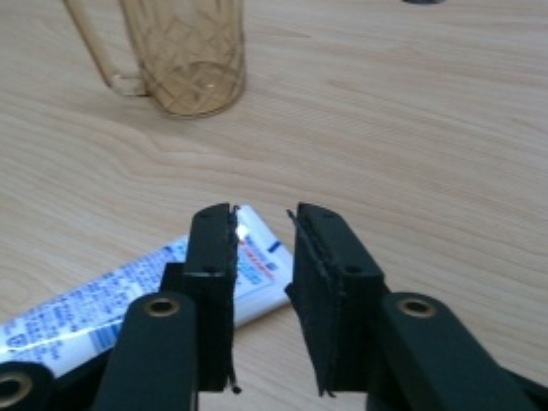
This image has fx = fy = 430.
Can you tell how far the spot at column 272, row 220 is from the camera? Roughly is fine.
23 cm.

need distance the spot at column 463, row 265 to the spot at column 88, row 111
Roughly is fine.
26 cm.

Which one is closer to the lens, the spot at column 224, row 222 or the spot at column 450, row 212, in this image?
The spot at column 224, row 222.

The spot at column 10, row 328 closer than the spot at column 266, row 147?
Yes.

